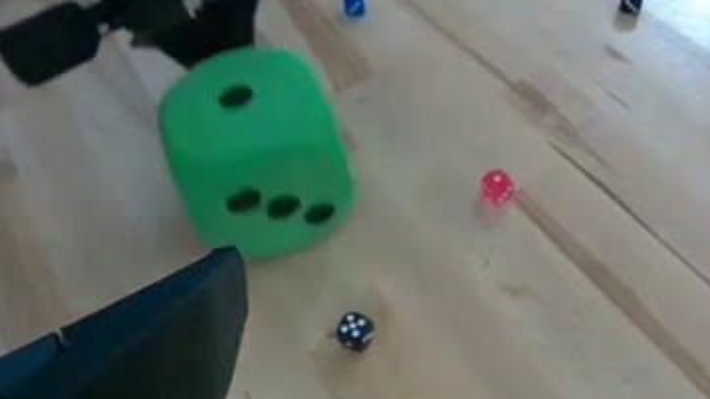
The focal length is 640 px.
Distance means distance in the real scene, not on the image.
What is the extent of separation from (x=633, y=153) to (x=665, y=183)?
26mm

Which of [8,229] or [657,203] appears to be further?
[8,229]

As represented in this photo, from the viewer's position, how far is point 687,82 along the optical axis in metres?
0.378

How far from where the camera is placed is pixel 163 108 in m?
0.308

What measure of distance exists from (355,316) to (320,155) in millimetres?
78

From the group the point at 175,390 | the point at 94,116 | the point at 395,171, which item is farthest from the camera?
the point at 94,116

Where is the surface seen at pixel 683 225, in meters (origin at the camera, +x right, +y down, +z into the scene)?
(0.173, 0.014, 0.322)

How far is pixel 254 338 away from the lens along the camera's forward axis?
1.083 ft

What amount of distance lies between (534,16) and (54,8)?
0.291 meters

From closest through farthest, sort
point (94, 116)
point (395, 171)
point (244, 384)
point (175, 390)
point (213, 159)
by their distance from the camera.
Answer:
point (175, 390) < point (213, 159) < point (244, 384) < point (395, 171) < point (94, 116)

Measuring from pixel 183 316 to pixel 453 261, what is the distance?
258mm

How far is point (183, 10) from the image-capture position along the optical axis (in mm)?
340

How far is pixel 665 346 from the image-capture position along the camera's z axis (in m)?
0.288

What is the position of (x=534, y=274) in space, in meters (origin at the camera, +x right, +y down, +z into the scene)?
(0.091, 0.038, 0.322)

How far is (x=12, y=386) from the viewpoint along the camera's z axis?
68 millimetres

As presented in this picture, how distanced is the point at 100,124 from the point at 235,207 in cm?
17.2

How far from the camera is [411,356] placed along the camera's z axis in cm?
31.0

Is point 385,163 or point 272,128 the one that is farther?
point 385,163

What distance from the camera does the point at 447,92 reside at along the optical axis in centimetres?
40.5

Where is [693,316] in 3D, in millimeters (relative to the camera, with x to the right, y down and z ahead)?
(162, 56, 294)

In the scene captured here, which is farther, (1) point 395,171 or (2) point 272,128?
(1) point 395,171

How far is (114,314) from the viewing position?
0.279 feet

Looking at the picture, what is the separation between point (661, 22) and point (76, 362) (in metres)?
0.434
